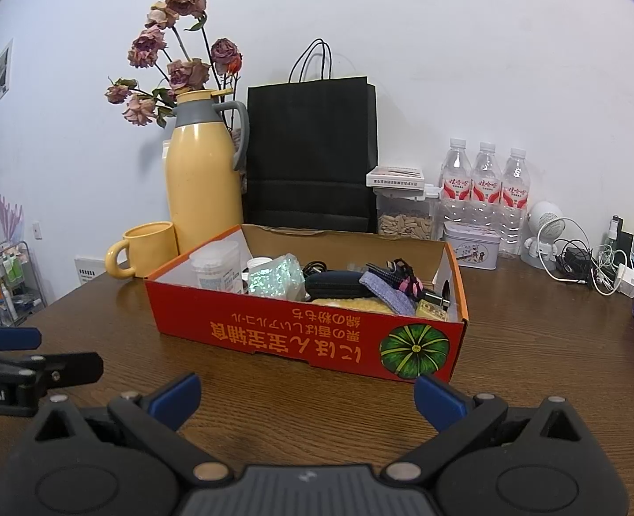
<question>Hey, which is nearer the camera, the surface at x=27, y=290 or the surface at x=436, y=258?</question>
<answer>The surface at x=436, y=258.</answer>
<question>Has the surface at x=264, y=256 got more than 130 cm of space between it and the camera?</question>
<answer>No.</answer>
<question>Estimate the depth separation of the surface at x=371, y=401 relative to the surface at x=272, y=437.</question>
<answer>3.4 cm.</answer>
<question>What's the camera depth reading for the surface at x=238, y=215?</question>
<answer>59.2 cm.</answer>
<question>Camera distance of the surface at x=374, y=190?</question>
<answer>55.5 cm.</answer>
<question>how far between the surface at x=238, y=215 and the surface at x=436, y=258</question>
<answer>35.3 cm.</answer>
